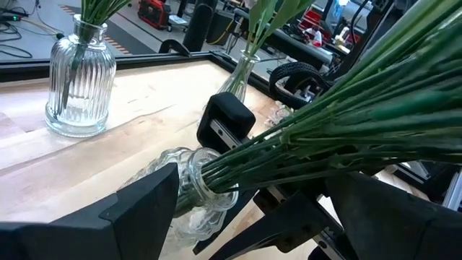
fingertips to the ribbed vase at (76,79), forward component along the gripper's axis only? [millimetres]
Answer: 152
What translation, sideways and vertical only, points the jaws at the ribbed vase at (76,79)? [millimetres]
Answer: left: 177; up: 24
